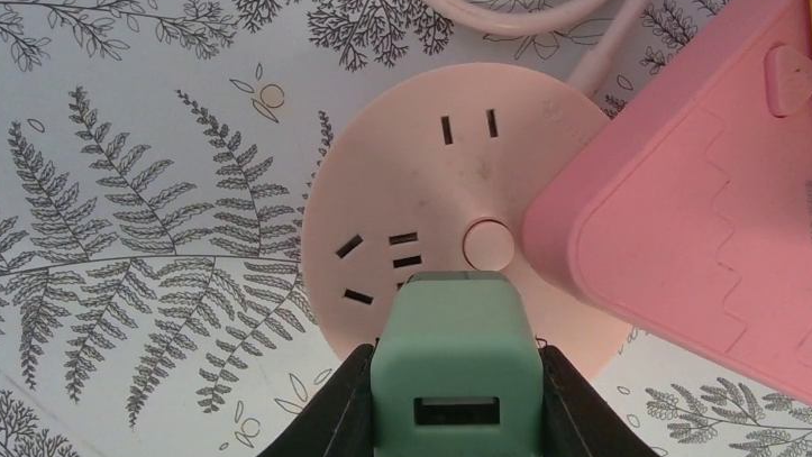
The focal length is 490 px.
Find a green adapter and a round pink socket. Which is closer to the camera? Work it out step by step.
Green adapter: at (457, 359), depth ~ 7.7 cm
Round pink socket: at (447, 155), depth ~ 12.7 cm
Depths: 7.7 < 12.7
Closer to the camera: green adapter
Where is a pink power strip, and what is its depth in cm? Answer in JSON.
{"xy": [738, 239], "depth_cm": 11.2}
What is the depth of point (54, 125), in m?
0.143
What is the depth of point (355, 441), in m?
0.069
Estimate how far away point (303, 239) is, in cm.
12.5
